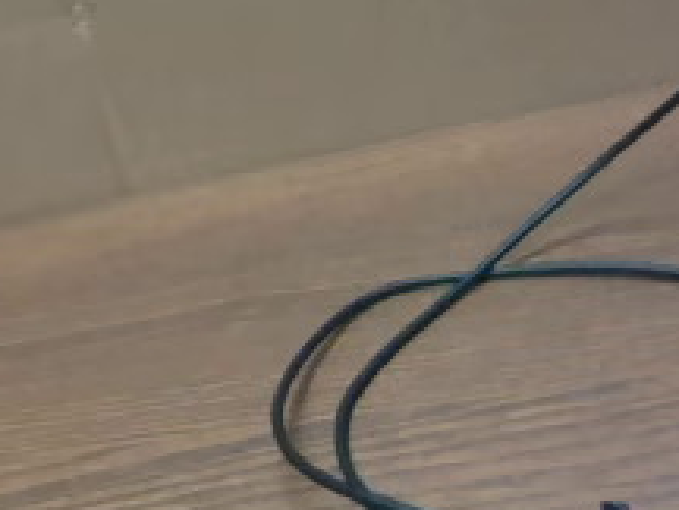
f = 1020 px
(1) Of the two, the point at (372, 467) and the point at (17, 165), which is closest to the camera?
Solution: point at (372, 467)
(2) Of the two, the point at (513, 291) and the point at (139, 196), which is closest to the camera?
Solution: point at (513, 291)
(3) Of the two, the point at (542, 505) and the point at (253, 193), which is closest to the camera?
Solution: point at (542, 505)
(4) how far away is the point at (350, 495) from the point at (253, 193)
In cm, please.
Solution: 27.4
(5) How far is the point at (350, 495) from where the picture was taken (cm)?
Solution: 37.4
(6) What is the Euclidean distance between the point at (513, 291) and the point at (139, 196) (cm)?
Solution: 26.9
